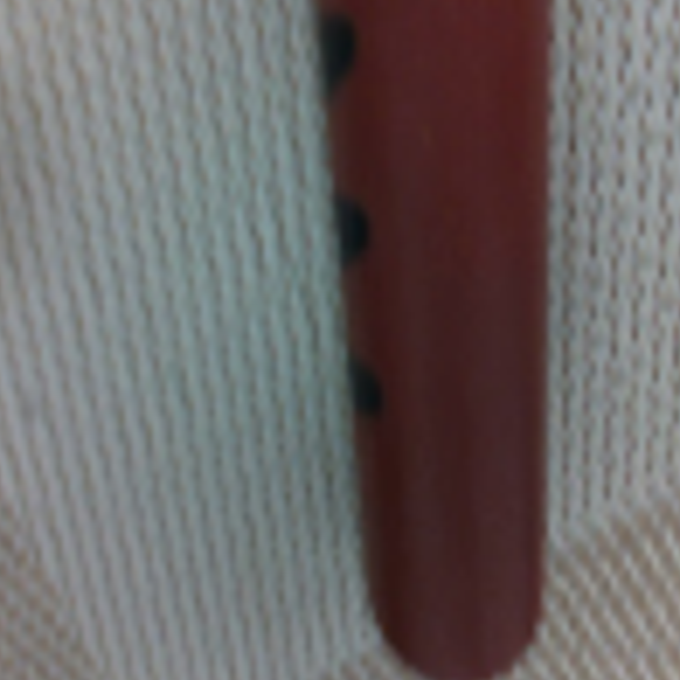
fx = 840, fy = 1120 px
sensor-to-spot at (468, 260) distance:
0.070 meters.
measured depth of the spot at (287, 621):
0.110 meters.
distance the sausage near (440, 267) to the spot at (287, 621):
0.053 meters.
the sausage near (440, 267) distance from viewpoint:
0.070 meters.
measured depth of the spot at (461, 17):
0.062 meters.
